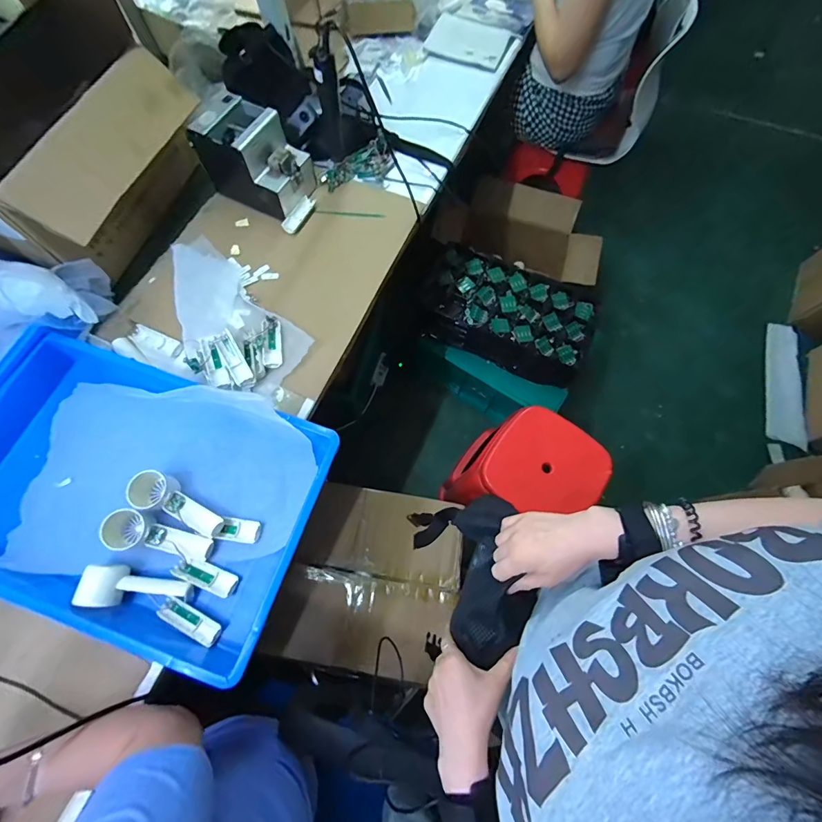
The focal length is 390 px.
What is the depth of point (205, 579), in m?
0.59
